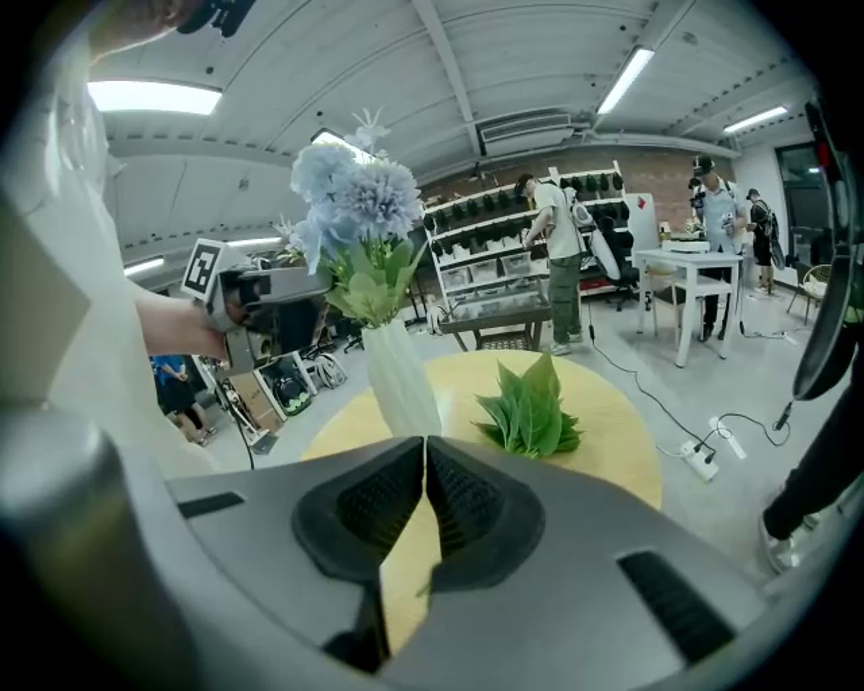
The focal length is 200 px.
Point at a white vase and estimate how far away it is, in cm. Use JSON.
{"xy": [397, 373], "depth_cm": 21.0}
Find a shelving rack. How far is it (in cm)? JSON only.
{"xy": [556, 176], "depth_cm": 206.5}
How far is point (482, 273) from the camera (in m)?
2.967
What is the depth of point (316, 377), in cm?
275.0
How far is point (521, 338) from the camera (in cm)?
145.9
